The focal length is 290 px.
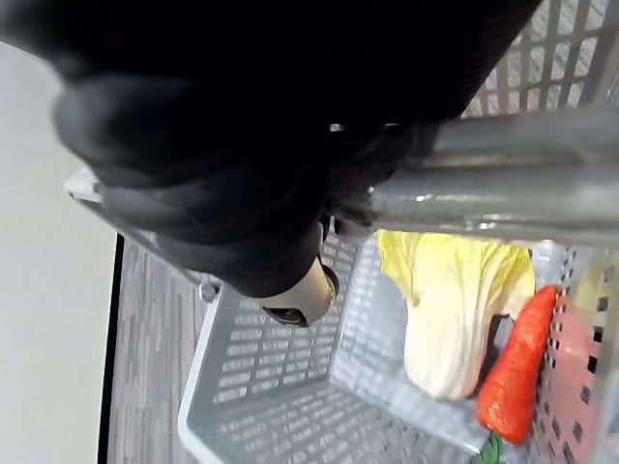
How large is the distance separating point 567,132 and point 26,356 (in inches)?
67.06

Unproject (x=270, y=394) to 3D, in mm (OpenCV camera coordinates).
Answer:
(-31, 148, 284)

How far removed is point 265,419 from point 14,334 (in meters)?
1.49

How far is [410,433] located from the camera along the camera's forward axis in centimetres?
29.4

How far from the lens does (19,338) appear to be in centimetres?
118.6

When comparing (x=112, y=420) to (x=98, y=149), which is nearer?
(x=98, y=149)

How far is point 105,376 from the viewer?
1.33m

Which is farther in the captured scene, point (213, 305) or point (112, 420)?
point (112, 420)

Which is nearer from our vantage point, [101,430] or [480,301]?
[480,301]

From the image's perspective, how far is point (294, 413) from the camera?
0.28 meters

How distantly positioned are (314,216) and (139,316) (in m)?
1.37

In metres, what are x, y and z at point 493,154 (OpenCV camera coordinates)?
(0.036, -0.017, 0.056)

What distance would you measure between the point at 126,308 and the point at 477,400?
142.2 centimetres

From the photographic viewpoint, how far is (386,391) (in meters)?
0.33

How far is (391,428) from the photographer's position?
29.5 centimetres

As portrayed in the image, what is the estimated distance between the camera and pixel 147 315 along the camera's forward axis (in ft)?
3.83

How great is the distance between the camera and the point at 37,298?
1.29 m

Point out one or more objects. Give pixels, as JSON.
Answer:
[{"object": "pale yellow leafy vegetable", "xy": [449, 308]}, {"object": "orange carrot", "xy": [516, 372]}]
